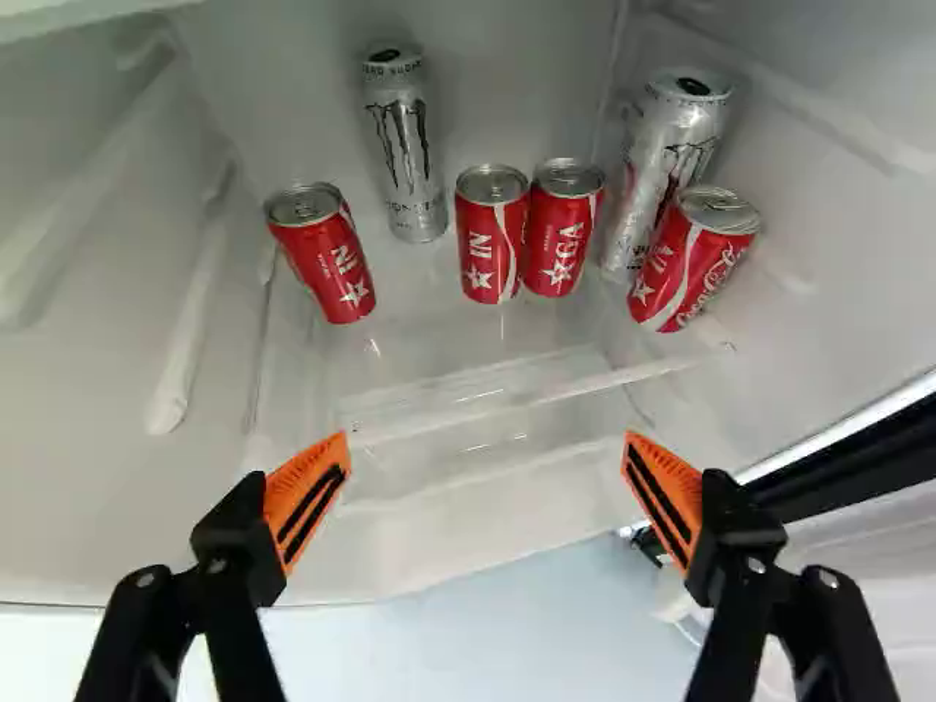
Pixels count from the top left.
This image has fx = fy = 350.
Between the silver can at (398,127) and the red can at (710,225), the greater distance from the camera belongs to the silver can.
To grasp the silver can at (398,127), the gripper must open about 2.2 inches.
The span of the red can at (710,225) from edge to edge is 2.2 inches.
